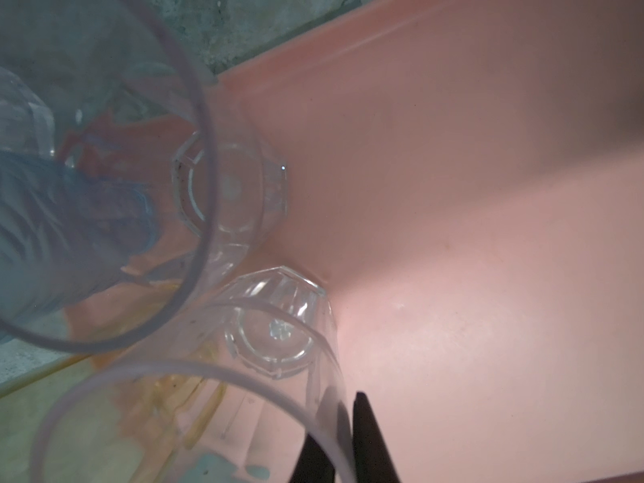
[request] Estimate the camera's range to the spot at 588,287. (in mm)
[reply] Maybe 131 mm.
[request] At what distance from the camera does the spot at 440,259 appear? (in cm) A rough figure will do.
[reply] It's roughly 14 cm from the lens.
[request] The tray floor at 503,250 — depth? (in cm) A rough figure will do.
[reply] The camera is 14 cm from the tray floor at 503,250.
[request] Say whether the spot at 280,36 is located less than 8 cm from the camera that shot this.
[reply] Nope.
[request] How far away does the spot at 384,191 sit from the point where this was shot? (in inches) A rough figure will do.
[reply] It's 6 in away.
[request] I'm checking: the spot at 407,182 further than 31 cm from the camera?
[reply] Nope.
